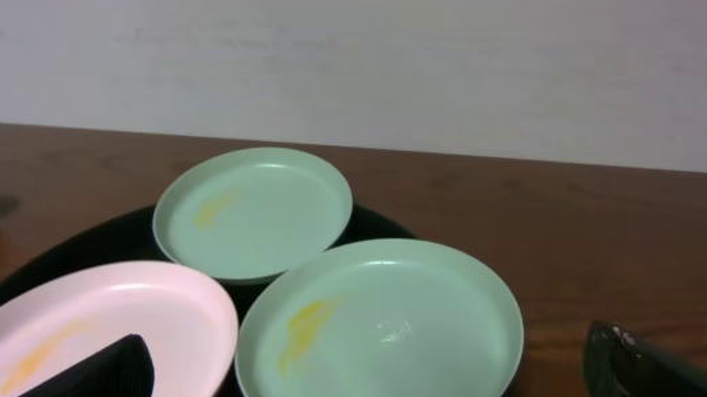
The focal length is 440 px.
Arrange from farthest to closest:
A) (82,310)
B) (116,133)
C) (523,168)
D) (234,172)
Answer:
(116,133) → (523,168) → (234,172) → (82,310)

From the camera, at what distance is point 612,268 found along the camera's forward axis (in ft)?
1.267

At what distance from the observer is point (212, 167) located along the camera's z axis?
45.4cm

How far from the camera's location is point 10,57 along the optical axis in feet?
2.107

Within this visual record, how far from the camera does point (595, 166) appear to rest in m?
0.554

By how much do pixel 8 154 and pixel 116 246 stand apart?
1.121 feet

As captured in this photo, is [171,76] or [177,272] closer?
[177,272]

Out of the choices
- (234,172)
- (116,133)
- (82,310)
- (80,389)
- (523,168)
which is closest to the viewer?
(80,389)

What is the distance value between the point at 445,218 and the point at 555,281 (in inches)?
4.91

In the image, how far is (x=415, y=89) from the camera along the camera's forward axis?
21.66 inches

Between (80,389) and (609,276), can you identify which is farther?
(609,276)

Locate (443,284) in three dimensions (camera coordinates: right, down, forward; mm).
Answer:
(68, 65, 330)

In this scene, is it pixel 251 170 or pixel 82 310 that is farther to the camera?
pixel 251 170

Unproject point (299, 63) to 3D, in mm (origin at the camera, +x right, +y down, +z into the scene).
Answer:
(-69, -173, 564)

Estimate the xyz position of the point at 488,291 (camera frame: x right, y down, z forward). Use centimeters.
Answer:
(9.5, 6.6, 30.8)

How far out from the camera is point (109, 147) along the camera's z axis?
0.620 metres

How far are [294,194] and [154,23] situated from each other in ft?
1.083

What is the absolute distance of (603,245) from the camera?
0.416 m

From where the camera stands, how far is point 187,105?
62.6 cm

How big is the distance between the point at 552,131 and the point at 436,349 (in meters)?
0.368

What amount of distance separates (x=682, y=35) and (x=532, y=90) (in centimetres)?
15.6

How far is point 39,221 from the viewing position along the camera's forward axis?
45.0 centimetres

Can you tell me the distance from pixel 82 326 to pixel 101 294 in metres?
0.027
